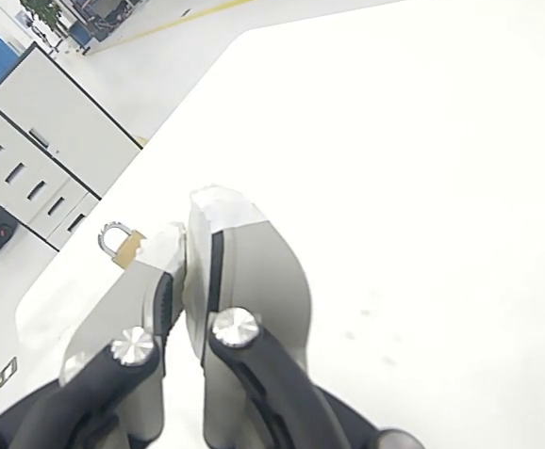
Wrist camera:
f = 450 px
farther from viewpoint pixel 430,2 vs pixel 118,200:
pixel 118,200
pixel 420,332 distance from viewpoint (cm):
26
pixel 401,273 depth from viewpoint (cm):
29
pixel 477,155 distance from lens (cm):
32
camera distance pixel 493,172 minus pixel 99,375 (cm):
23
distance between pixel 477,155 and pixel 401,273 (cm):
9
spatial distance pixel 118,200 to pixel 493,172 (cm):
50
